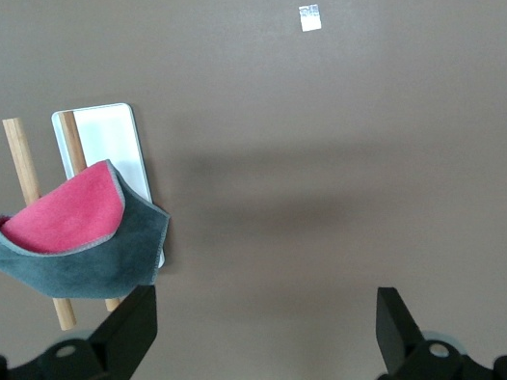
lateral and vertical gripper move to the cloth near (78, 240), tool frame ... Left 225 mm / down 55 mm
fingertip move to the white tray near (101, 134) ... Left 249 mm / up 57 mm / forward 346 mm
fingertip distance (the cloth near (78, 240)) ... 332 mm
